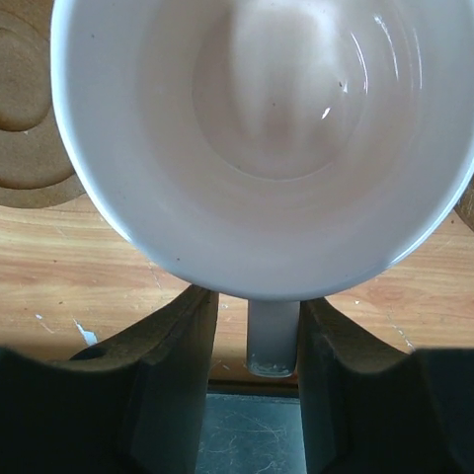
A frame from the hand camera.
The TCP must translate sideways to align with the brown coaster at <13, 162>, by 10.9 cm to the left.
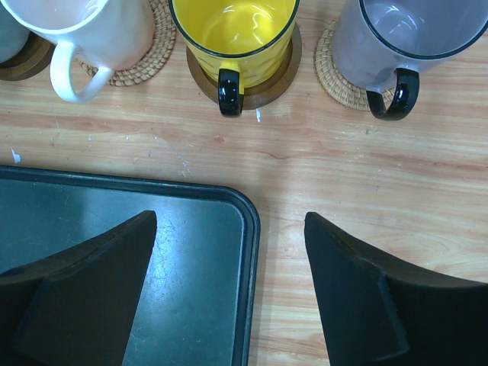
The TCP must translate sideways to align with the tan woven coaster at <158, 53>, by 7.5 cm to the left.
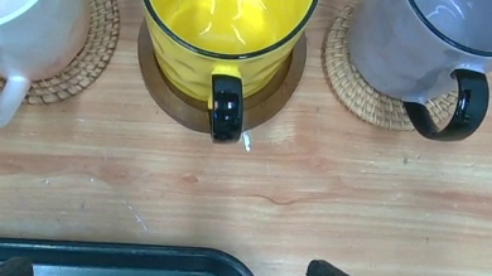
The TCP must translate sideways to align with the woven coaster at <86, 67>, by 6.0 cm to the left.
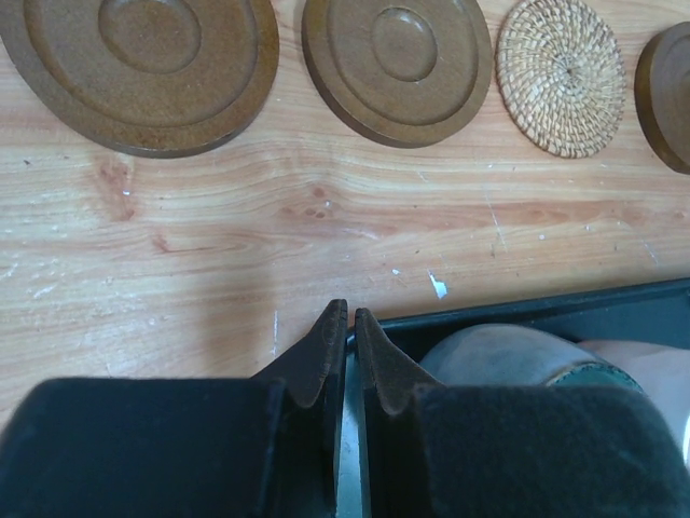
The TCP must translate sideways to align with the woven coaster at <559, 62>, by 12.8 cm to the right.
